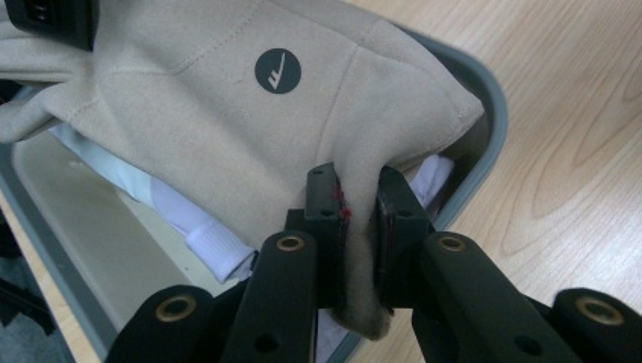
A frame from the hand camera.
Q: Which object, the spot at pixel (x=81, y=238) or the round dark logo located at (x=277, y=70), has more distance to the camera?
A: spot at pixel (x=81, y=238)
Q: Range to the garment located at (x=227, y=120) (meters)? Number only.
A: 0.146
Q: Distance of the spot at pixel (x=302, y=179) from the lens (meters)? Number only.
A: 0.133
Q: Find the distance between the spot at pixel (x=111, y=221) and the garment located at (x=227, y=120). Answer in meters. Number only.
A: 0.152
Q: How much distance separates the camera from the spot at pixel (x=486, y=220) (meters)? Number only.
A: 0.193
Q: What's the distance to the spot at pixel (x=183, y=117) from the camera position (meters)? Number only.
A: 0.149
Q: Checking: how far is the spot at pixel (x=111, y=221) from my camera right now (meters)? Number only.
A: 0.235
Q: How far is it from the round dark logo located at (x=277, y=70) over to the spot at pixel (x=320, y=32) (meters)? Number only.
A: 0.025
